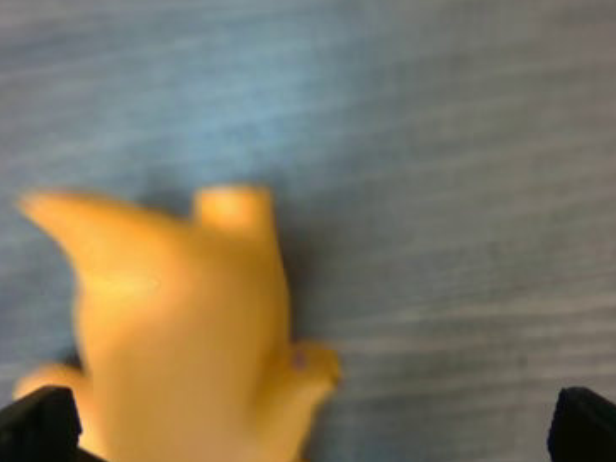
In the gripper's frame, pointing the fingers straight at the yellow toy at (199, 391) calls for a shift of 1.1 in to the left and 1.1 in down.
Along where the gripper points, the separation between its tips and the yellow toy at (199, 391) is 1.5 in.
